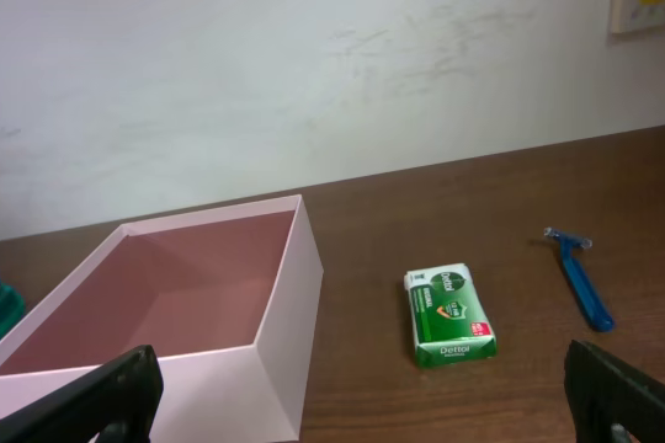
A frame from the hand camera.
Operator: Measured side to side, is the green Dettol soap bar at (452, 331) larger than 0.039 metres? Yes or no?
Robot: Yes
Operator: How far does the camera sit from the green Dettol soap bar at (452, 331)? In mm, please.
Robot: 288 millimetres or so.
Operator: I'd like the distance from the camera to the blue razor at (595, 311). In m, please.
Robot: 0.30 metres.
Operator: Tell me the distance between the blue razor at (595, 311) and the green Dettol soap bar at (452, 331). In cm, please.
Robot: Roughly 11 centimetres in a straight line.
